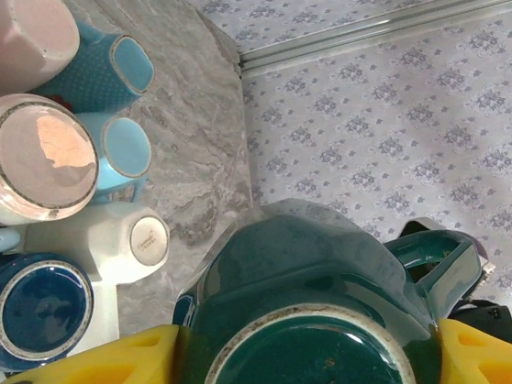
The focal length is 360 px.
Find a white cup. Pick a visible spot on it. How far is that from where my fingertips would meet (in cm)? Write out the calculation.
Where the fingertips would meet: pixel (303, 346), depth ≈ 9.3 cm
White cup: pixel (116, 240), depth ≈ 29.6 cm
Ahead = object depth − fingertip depth = 29.6 − 9.3 = 20.3 cm
Right of the fingertips ≈ -15.1 cm
Down from the fingertips ≈ -1.1 cm
Total distance = √(ahead² + right² + down²) = √(20.3² + (-15.1)² + (-1.1)²) = 25.3 cm
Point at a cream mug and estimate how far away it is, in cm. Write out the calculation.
Location: (48, 150)
Opposite edges: (49, 100), (49, 219)
Size in the image = 219 − 100 = 119 px
Real size ≈ 8.1 cm
Depth = focal length × real size / size in the image = 360 × 8.1 / 119 = 24.5 cm
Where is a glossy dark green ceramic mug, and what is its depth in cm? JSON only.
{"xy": [310, 316], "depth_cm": 7.2}
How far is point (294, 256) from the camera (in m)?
0.08
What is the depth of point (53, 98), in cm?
32.9
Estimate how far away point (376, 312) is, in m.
0.07
